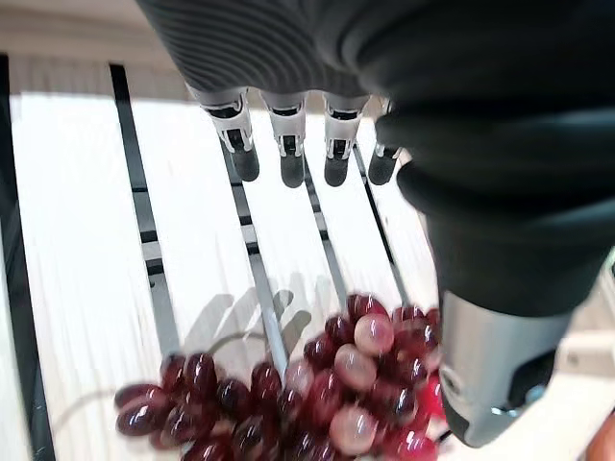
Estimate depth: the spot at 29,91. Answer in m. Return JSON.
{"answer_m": 0.204}
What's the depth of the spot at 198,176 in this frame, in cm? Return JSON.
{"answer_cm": 24.3}
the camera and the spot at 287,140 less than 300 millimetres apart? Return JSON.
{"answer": true}
